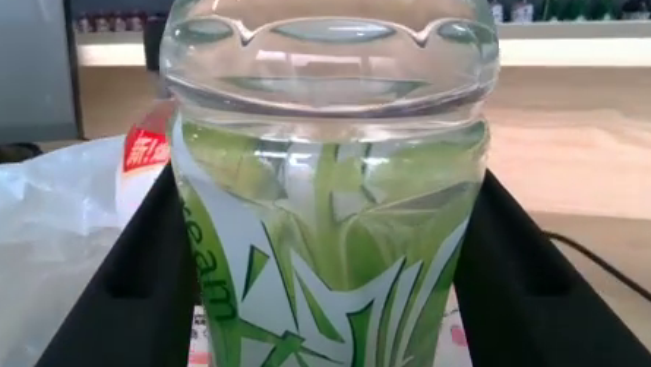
Operator: Depth of the point at column 174, row 203 from the viewer (metres)? A rough figure will do. Answer in JSON.
Robot: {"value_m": 0.10}
Operator: I want to know how far the point at column 168, row 307 is from the camera. (Unit: metres) A rough figure will do. Answer in JSON.
Robot: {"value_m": 0.08}
Operator: Give the range difference of the point at column 79, row 202 relative to the point at column 183, row 258. (Unit: metres) A rough figure will do. Answer in JSON.
Robot: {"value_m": 0.11}
Operator: Let me know the depth of the point at column 166, row 287. (Unit: metres) A rough figure will do. Answer in JSON.
Robot: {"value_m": 0.08}
Operator: Which of the point at column 561, row 239 and the point at column 144, row 236 is at the front, depth-wise? Answer in JSON.
Robot: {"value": "point at column 144, row 236"}
